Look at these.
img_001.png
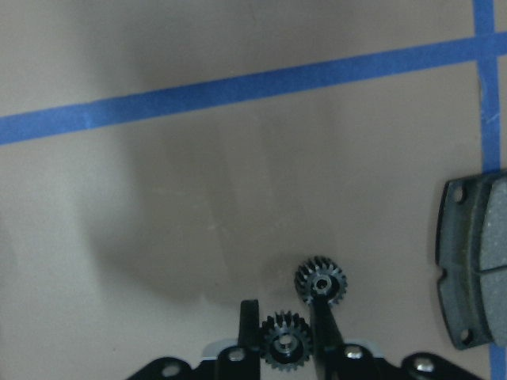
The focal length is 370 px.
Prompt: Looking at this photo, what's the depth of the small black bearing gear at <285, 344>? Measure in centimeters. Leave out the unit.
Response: 15.2

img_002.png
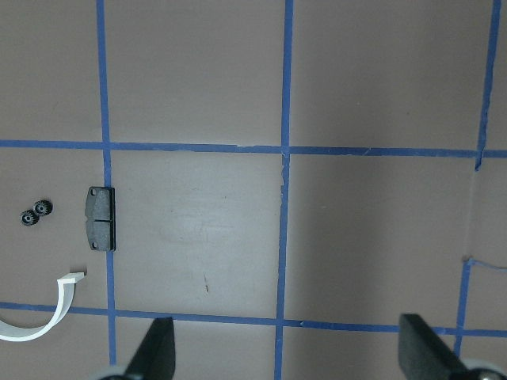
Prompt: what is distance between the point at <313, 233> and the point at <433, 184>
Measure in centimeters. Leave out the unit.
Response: 16.5

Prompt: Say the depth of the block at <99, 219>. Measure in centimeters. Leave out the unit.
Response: 49.7

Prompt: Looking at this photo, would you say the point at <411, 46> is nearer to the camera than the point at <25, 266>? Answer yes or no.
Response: yes

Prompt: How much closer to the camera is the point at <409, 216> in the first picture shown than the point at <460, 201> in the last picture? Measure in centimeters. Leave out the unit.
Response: 29.7

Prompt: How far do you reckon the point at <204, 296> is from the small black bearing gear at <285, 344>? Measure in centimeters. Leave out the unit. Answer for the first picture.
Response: 4.5

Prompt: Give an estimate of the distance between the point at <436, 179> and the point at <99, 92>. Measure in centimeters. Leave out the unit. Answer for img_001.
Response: 15.4

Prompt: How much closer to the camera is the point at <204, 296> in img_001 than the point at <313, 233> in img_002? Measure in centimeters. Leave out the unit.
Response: 31.6

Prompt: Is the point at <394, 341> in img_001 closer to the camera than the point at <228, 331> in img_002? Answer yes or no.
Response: yes

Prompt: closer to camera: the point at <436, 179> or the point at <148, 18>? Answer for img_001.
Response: point at <148, 18>

